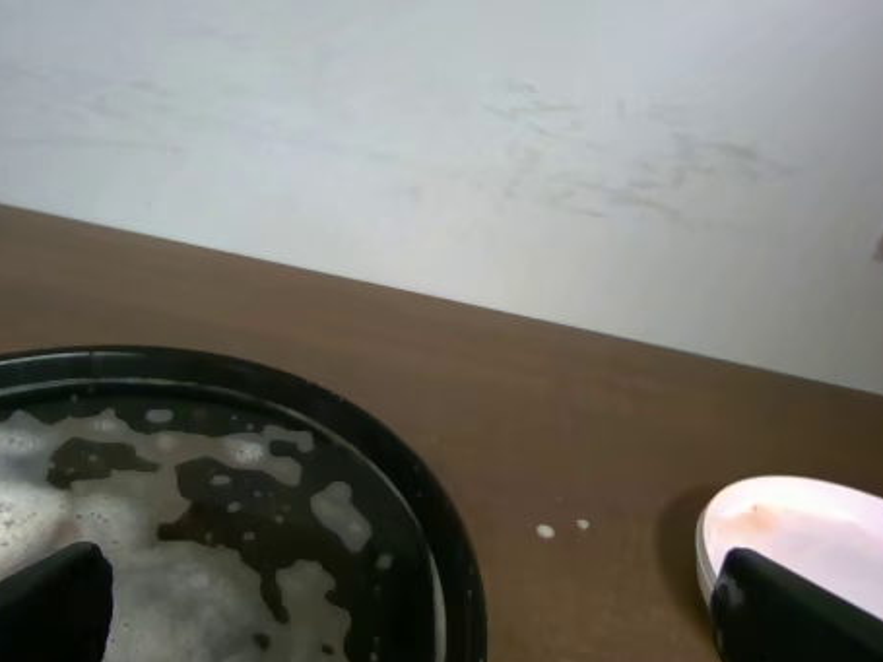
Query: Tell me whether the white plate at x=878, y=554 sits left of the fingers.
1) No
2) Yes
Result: 1) No
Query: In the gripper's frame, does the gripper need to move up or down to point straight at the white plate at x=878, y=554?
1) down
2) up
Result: 1) down
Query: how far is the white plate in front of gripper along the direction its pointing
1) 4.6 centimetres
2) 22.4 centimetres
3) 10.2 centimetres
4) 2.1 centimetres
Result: 2) 22.4 centimetres
